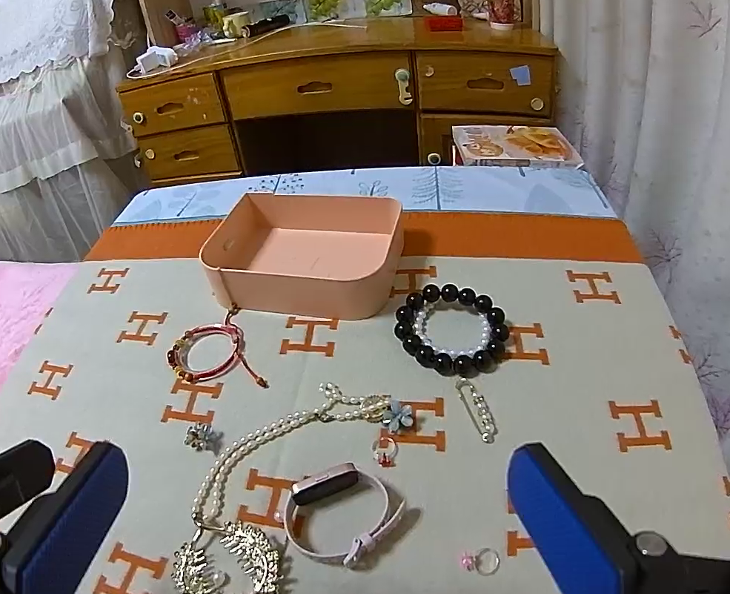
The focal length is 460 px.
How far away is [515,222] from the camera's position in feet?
1.560

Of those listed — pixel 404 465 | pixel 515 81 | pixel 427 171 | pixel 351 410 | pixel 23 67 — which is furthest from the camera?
pixel 23 67

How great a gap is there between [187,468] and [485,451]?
211 millimetres

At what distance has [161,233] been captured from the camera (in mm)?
532

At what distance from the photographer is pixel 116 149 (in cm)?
122.9

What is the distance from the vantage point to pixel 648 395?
0.300 metres

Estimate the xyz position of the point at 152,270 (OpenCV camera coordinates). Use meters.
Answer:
(-0.241, -0.032, 0.477)

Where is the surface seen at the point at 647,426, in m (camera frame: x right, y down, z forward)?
(0.213, 0.093, 0.281)

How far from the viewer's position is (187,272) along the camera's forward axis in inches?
18.38

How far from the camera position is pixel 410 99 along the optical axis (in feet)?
3.373

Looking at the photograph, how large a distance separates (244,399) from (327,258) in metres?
0.176

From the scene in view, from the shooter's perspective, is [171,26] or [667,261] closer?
[667,261]

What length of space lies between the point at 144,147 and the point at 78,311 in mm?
961

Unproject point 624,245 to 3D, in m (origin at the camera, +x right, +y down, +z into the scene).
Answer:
(0.282, -0.057, 0.432)

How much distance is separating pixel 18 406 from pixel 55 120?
44.02 inches

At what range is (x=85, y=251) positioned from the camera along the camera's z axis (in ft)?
4.536

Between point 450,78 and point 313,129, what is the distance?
579 mm

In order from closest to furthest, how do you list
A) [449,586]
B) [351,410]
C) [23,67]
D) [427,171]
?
[449,586] → [351,410] → [427,171] → [23,67]

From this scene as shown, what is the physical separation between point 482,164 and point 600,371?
1.869ft

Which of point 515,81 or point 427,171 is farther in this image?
point 515,81

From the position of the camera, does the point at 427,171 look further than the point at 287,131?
No

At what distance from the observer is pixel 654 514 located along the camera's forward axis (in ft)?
0.765

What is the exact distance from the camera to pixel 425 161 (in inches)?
44.85
